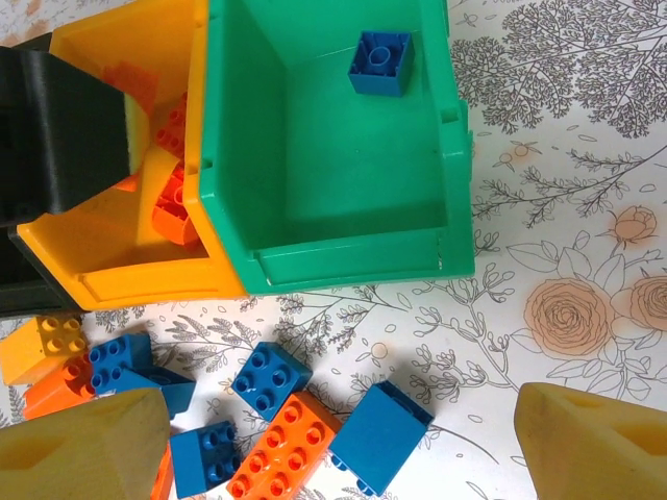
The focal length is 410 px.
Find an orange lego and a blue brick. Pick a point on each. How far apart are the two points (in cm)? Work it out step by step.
Orange lego: at (281, 463), depth ≈ 21.0 cm
Blue brick: at (386, 427), depth ≈ 18.6 cm
Offset across the image ≈ 5.9 cm
Depth offset = 21.0 - 18.6 = 2.4 cm
Total distance = sqrt(offset across the image^2 + depth offset^2) = sqrt(5.9^2 + 2.4^2) = 6.4 cm
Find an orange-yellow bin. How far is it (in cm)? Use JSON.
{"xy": [102, 249], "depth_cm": 26.8}
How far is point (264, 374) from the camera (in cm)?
22.5
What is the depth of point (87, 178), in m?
0.17
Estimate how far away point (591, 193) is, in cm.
21.0
